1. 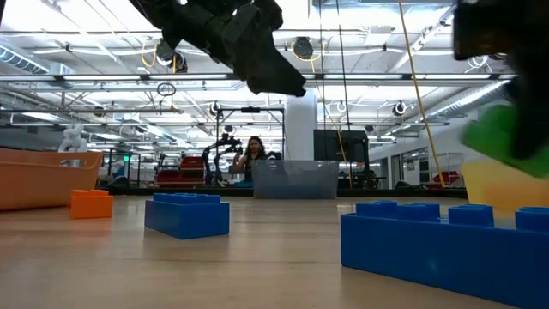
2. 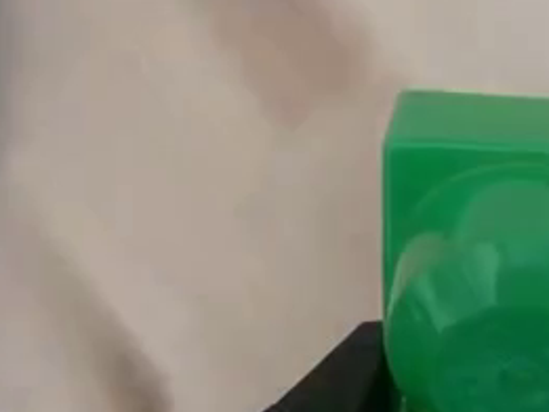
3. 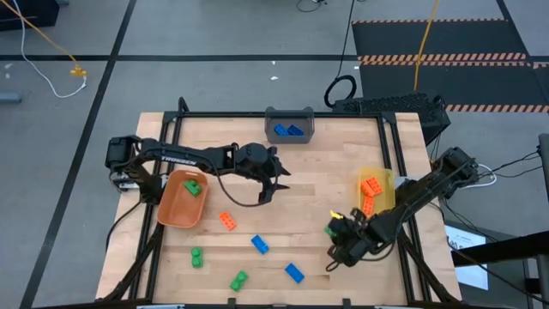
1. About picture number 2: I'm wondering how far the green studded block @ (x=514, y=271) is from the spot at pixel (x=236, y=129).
Taking depth into account, the spot at pixel (x=236, y=129) and the green studded block @ (x=514, y=271) are 113 mm apart.
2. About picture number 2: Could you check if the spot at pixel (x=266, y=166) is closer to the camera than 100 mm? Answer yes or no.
No
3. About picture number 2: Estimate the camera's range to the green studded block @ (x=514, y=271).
The range from the camera to the green studded block @ (x=514, y=271) is 62 mm.
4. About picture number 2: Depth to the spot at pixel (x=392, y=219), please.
The depth of the spot at pixel (x=392, y=219) is 80 mm.
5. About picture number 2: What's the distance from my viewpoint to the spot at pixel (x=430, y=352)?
The z-distance from the camera to the spot at pixel (x=430, y=352) is 65 mm.
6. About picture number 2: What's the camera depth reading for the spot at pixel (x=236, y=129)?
Along the camera's viewing axis, the spot at pixel (x=236, y=129) is 168 mm out.
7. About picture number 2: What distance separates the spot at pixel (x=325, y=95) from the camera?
The camera depth at the spot at pixel (x=325, y=95) is 158 mm.
